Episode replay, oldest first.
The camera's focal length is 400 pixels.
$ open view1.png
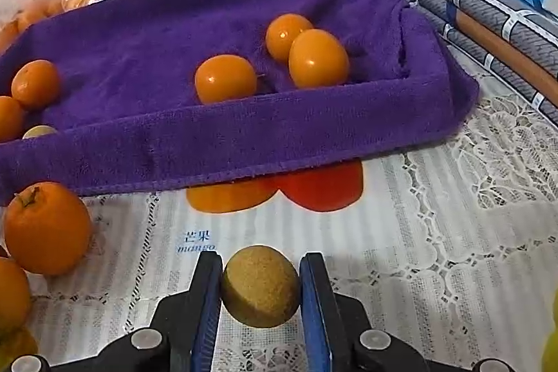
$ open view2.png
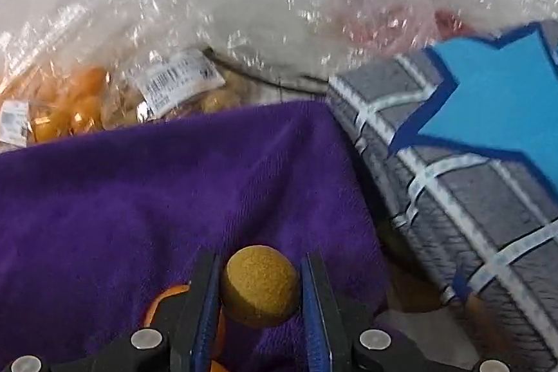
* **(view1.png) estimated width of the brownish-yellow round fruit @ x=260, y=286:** 2.2 centimeters
